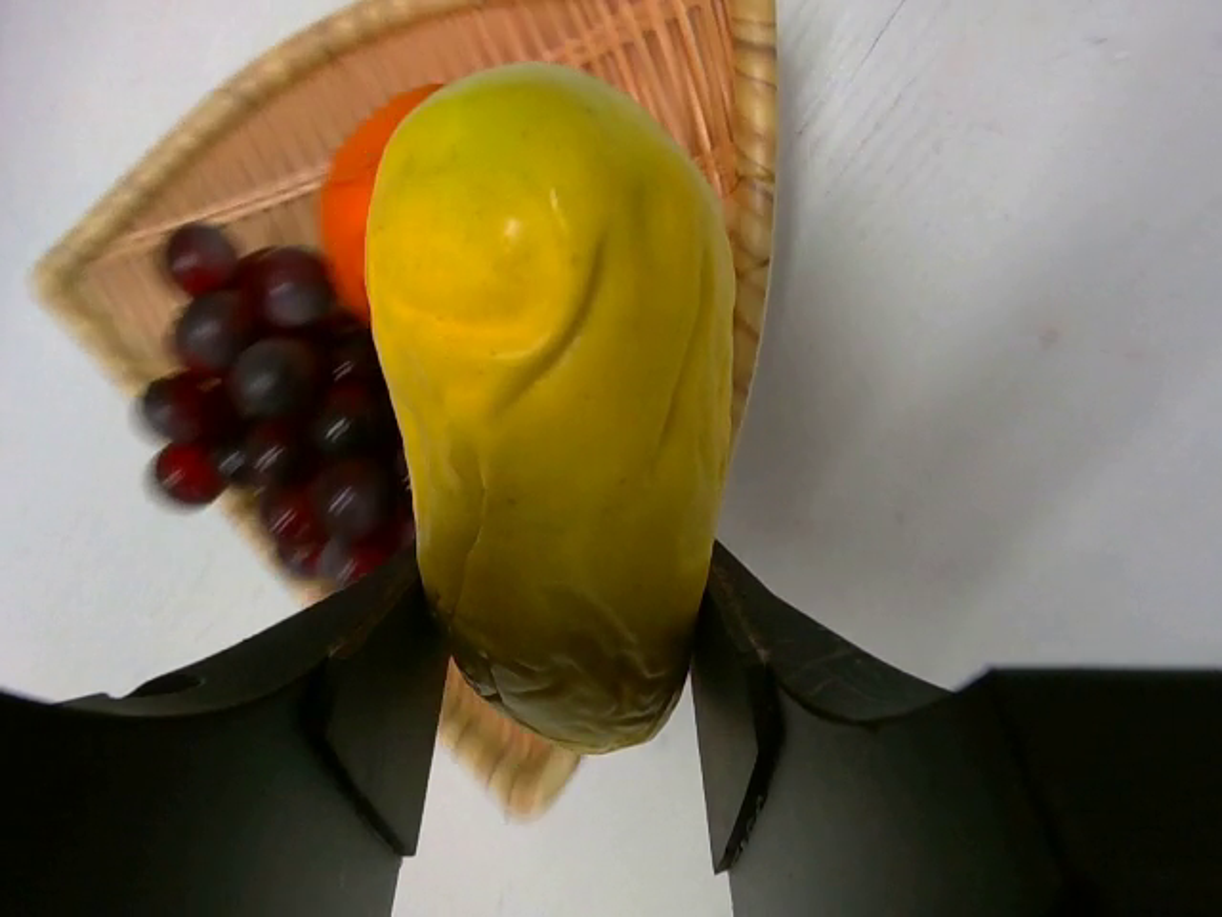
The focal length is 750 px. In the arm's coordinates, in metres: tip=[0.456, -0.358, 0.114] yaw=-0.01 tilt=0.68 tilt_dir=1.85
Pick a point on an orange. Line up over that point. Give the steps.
Orange: at (346, 191)
Going straight down, the gripper lands at: (571, 550)
Offset right in the picture ≈ -0.062 m
Offset up in the picture ≈ 0.073 m
Picture right, in the arm's axes = (cos(yaw), sin(yaw)) = (cos(-0.01), sin(-0.01)) = (1.000, -0.010)
Picture up, in the arm's axes = (-sin(yaw), cos(yaw)) = (0.010, 1.000)
Move = offset right × picture right + offset up × picture up = -0.062 × (1.000, -0.010) + 0.073 × (0.010, 1.000) = (-0.061, 0.074) m
Target = tip + move = (0.456, -0.358) + (-0.061, 0.074) = (0.395, -0.284) m
Length of the move = √((-0.061)² + 0.074²) = 0.096 m
Lined up to begin with (within 0.02 m)? 0.096 ≥ 0.02, so no
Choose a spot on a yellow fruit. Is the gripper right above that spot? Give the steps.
Yellow fruit: at (548, 268)
Going straight down, the gripper lands at: (571, 550)
Offset right in the picture ≈ 0.014 m (measured in the arm's xy plane; from this camera angle, the point appears left of the landing spot)
Offset up in the picture ≈ 0.053 m
Picture right, in the arm's axes = (cos(yaw), sin(yaw)) = (cos(-0.01), sin(-0.01)) = (1.000, -0.010)
Picture up, in the arm's axes = (-sin(yaw), cos(yaw)) = (0.010, 1.000)
Move = offset right × picture right + offset up × picture up = 0.014 × (1.000, -0.010) + 0.053 × (0.010, 1.000) = (0.015, 0.053) m
Target = tip + move = (0.456, -0.358) + (0.015, 0.053) = (0.471, -0.305) m
Length of the move = √(0.015² + 0.053²) = 0.055 m
Lined up (within 0.02 m)? 0.055 ≥ 0.02, so no
